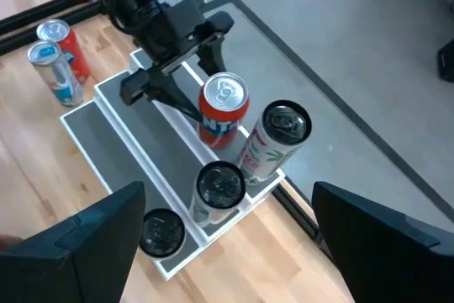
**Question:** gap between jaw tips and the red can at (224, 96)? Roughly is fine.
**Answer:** Distance is 239mm.

